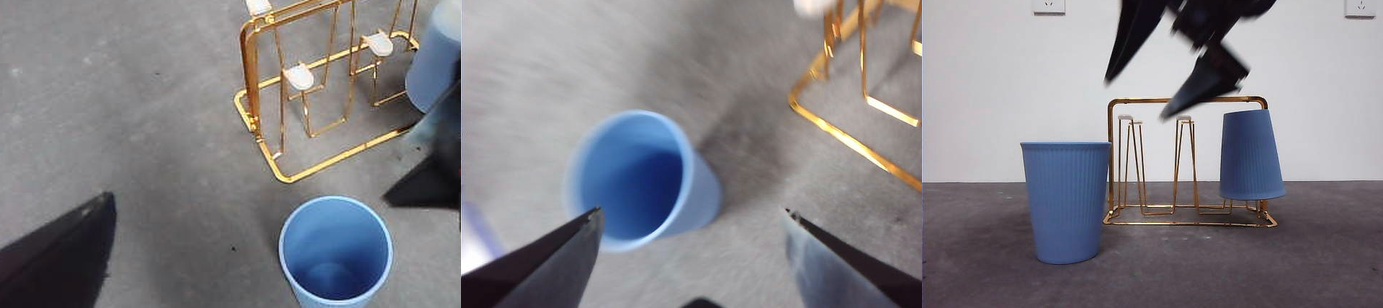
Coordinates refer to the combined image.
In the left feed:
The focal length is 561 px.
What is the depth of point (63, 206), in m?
0.565
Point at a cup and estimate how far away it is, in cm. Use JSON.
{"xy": [337, 257], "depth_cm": 50.1}
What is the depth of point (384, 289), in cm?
50.6
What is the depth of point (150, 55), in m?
0.686
